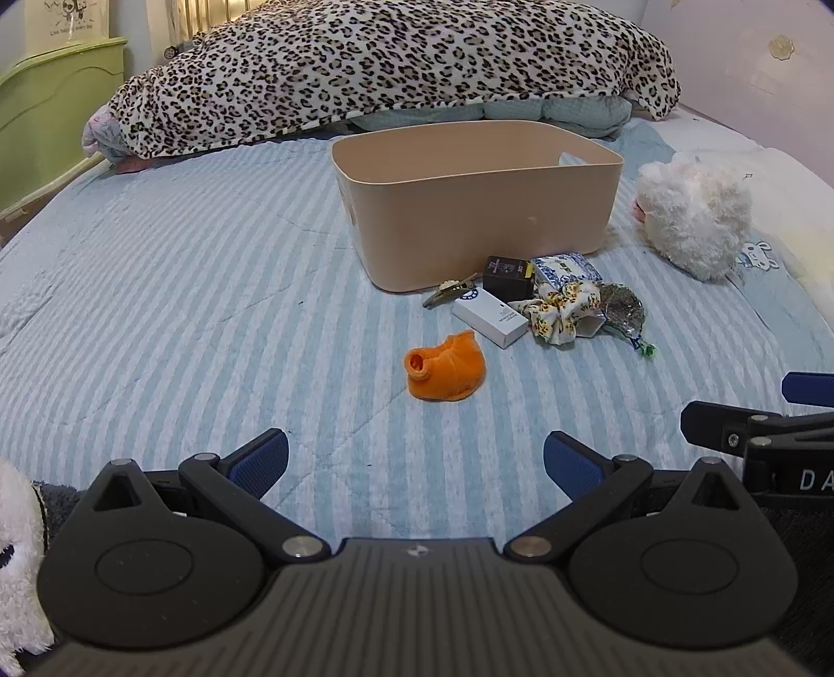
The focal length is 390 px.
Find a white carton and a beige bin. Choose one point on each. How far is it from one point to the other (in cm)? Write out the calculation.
White carton: at (479, 309), depth ≈ 32.0 cm
Beige bin: at (436, 198), depth ≈ 29.3 cm
Difference in the image plane ≈ 9.3 cm
Depth difference = 32.0 - 29.3 = 2.7 cm
Straight-line distance = √(difference in the image plane² + depth difference²) = √(9.3² + 2.7²) = 9.7 cm
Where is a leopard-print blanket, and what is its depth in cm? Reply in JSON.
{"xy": [293, 64], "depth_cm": 63.8}
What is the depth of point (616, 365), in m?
0.292
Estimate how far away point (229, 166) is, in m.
0.669
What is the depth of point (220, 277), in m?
0.384
